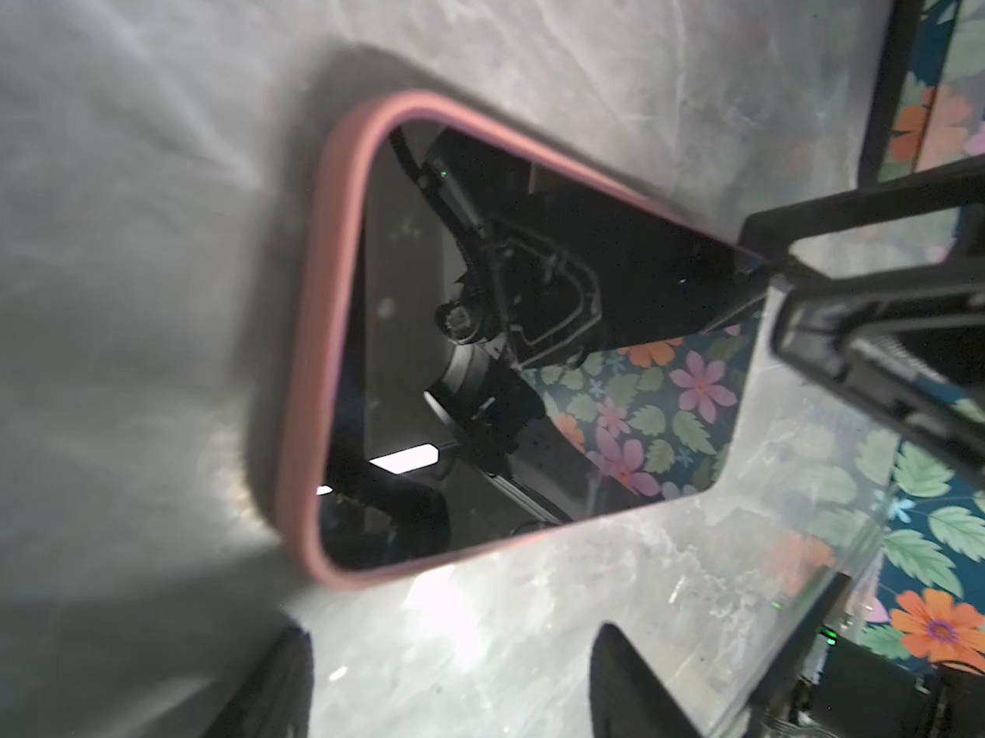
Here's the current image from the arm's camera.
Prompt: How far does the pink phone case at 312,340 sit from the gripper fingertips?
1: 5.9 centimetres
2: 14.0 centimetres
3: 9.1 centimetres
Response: 1: 5.9 centimetres

